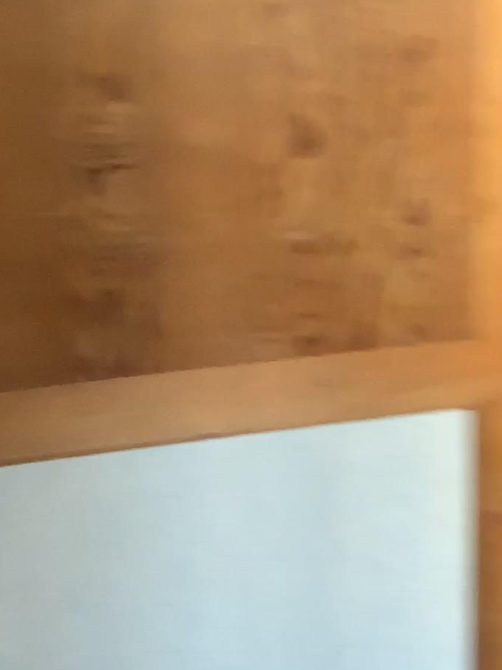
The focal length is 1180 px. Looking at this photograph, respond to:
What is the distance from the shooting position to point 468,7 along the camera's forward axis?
1.59m

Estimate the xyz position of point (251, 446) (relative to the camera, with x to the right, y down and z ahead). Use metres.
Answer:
(0.00, 0.16, 1.74)

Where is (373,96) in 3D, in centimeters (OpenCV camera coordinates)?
(17, -32, 159)

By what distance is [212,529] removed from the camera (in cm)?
178

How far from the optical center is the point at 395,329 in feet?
5.63

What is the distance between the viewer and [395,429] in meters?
1.79

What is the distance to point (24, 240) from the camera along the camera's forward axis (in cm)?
154

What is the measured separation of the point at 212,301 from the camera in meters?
1.64

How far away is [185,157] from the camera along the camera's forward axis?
61.4 inches

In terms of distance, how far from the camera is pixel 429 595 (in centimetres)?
191

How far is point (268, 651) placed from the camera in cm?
186

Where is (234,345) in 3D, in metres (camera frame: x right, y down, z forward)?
(-0.02, 0.01, 1.67)
